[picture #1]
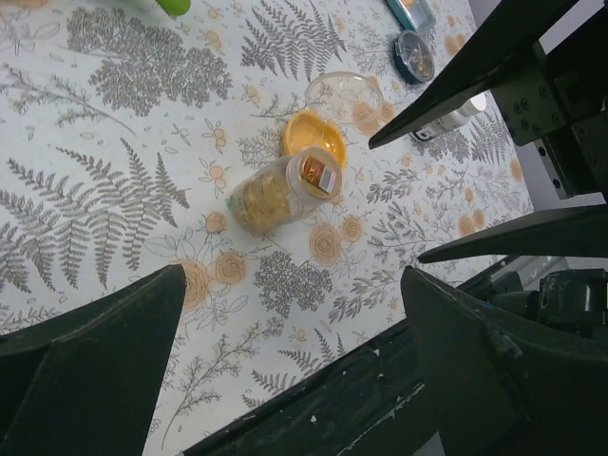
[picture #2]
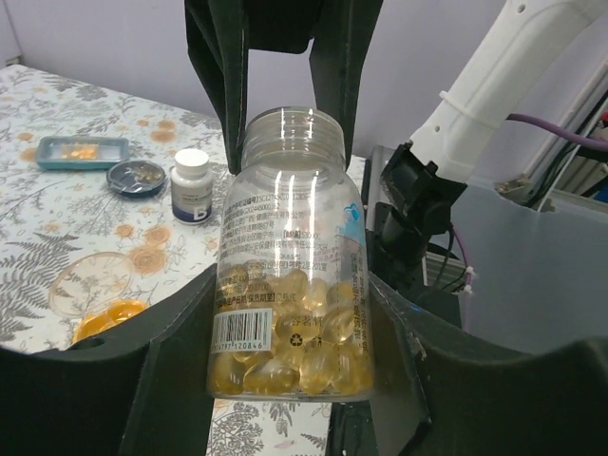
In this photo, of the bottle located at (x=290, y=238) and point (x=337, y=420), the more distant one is point (x=337, y=420).
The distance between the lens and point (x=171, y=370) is 8.3 cm.
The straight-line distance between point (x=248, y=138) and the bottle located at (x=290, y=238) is 4.0 cm.
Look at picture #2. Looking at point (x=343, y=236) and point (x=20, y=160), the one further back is point (x=20, y=160).
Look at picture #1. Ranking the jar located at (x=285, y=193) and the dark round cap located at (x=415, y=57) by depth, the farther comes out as the dark round cap.
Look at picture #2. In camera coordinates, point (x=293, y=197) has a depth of 10.8 cm.
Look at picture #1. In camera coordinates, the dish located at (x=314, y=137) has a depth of 37.8 cm.
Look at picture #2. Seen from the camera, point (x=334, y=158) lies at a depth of 11.7 cm.
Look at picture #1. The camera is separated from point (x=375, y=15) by 49.4 cm.
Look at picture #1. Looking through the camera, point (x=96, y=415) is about 8.7 cm away.
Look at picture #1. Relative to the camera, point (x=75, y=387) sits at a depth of 7.8 cm.
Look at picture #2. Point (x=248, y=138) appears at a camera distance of 12.2 cm.
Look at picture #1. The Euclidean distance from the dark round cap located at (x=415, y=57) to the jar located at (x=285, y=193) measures 36.6 cm.
